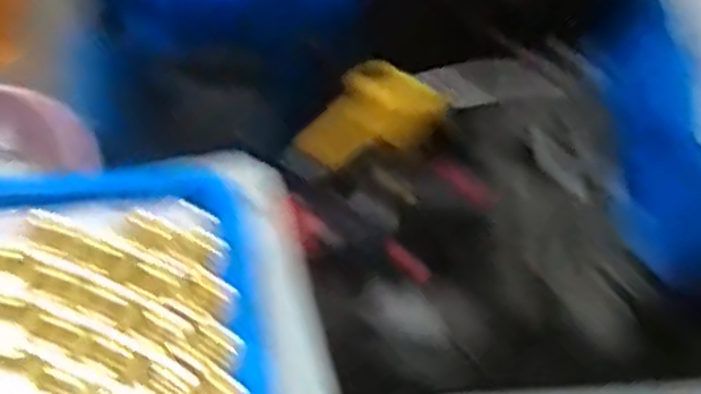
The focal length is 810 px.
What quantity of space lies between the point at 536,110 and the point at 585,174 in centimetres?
7.7

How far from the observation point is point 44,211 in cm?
63.5

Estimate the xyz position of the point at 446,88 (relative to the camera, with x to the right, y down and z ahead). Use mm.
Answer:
(80, -95, 749)

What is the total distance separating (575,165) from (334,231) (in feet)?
0.805

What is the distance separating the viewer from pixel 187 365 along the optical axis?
59.2 cm

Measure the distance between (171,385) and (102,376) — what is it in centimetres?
5.3

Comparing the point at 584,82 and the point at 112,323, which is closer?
the point at 112,323

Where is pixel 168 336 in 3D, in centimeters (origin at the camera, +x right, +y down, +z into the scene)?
(-14.0, 10.7, 60.2)

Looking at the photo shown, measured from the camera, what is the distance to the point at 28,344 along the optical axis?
57.1cm

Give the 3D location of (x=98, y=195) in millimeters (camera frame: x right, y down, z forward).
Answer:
(-214, -1, 657)

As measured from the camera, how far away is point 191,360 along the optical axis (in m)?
0.595

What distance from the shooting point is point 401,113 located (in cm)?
74.9

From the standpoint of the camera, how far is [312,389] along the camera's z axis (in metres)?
0.752

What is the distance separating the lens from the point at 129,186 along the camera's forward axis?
2.199ft

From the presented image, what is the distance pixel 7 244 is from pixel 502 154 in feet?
1.582

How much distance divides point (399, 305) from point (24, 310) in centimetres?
50.8

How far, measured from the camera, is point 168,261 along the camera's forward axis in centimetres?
62.9

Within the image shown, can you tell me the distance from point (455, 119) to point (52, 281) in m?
0.422

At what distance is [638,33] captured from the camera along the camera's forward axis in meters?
0.790
